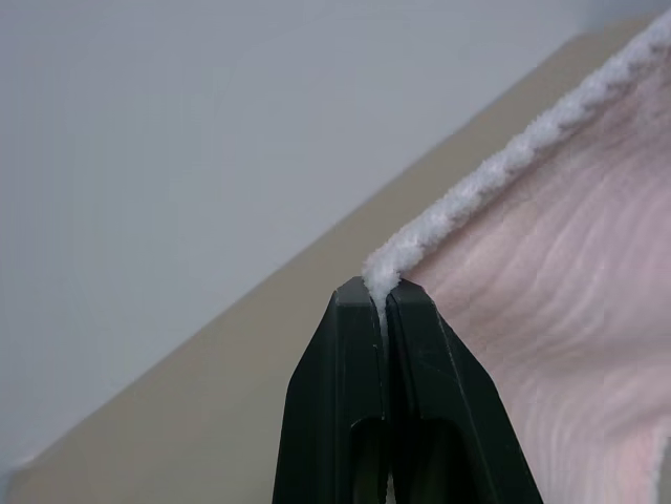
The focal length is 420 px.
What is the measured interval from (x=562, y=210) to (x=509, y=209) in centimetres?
1.8

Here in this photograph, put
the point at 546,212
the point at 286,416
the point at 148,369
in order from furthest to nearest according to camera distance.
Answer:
the point at 148,369
the point at 546,212
the point at 286,416

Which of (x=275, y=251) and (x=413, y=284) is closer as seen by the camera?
(x=413, y=284)

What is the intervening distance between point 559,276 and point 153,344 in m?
0.57

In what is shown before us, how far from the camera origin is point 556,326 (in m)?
0.11

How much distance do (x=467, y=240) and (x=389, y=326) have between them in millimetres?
33

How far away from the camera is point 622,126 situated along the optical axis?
10.4 centimetres

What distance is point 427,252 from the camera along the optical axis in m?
0.09

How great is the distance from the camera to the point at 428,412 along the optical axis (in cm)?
6.0

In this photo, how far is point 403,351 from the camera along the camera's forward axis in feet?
0.23

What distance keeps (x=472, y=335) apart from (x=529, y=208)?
0.114ft

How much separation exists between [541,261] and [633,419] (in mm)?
93

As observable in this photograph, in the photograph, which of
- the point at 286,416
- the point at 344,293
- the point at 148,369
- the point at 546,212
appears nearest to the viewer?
the point at 286,416

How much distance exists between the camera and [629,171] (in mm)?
111

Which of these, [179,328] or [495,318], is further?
[179,328]

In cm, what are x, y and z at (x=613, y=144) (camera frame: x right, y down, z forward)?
(7.2, -2.9, 10.6)

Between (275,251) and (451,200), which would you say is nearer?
(451,200)

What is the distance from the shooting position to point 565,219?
0.11 meters

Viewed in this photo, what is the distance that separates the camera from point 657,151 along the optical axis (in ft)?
0.36

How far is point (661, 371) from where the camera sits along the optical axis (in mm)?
145

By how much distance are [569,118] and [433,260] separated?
0.143ft

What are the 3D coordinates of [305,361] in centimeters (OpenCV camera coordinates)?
(-0.5, 1.8, 7.0)

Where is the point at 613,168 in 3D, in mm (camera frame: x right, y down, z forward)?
(75, -23, 109)
